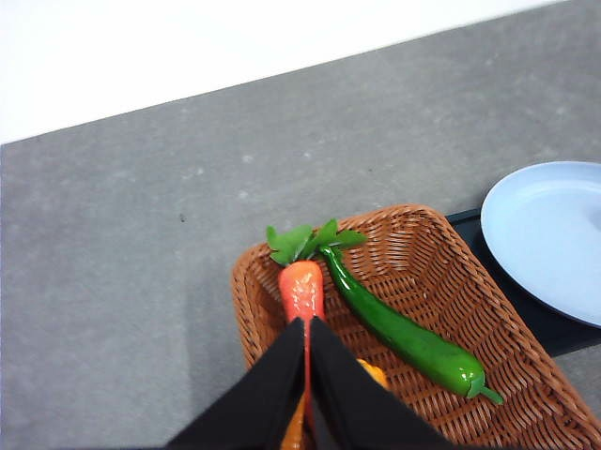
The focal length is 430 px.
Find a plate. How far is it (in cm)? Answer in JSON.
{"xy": [541, 213], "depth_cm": 44.4}
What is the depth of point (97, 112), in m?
0.69
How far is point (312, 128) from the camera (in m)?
0.61
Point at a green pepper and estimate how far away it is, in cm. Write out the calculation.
Location: (439, 358)
Edge pixels: (331, 274), (497, 403)
Size in pixels = sqrt((497 - 331)**2 + (403 - 274)**2) = 210 px
Actual size ~ 15.6 cm
Depth = focal length * actual size / size in pixels = 430 * 15.6 / 210 = 31.9 cm
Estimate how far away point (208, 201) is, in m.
0.53
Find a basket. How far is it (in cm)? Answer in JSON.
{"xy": [414, 262], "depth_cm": 40.2}
